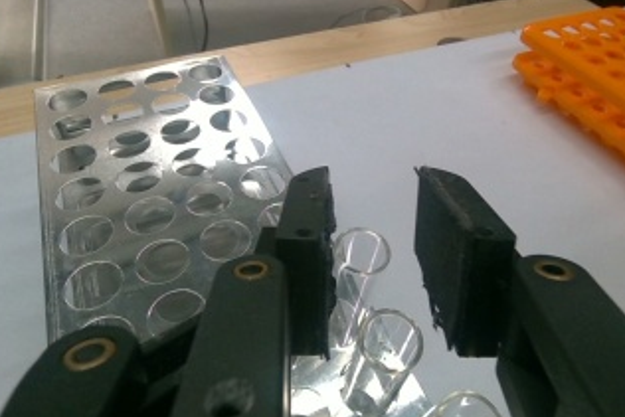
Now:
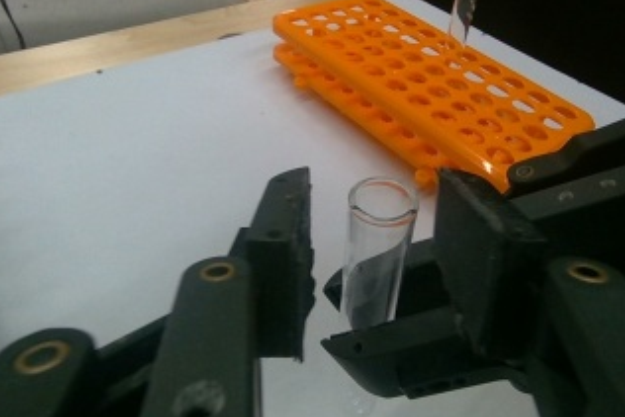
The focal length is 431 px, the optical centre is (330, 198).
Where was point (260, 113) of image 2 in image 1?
[500, 121]
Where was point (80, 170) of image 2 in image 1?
[347, 156]
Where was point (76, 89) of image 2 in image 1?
[330, 81]
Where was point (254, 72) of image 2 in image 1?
[488, 79]
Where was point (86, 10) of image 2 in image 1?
[254, 1]
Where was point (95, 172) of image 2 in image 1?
[361, 160]
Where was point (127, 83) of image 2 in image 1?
[373, 79]
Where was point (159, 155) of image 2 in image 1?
[413, 151]
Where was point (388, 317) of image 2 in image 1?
moved
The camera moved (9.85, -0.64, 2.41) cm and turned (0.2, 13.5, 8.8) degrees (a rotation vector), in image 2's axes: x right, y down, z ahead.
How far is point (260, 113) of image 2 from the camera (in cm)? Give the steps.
Match in image 1: (500, 121)
Lens distortion: small
With the camera's turn undone = (500, 121) rotated by (-0.2, -13.5, -8.8) degrees = (379, 111)
Shift in x = 379 - 260 = 119 px
Pixels from centre = 379 - 330 = 49 px
Depth = (focal length * move right - pixels from centre * move ahead) / shift = (431 * 9.85 - 49 * 2.41) / 119 = (4245.35 - 118.09) / 119 = 4127.26 / 119 = 34.7 cm
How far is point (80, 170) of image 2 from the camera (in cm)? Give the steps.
Match in image 1: (347, 156)
Lens distortion: small
With the camera's turn undone = (347, 156) rotated by (-0.2, -13.5, -8.8) degrees = (238, 162)
Shift in x = 238 - 80 = 158 px
Pixels from centre = 238 - 330 = -92 px
Depth = (focal length * move right - pixels from centre * move ahead) / shift = (431 * 9.85 - (-92) * 2.41) / 158 = (4245.35 - (-221.72)) / 158 = 4467.07 / 158 = 28.3 cm
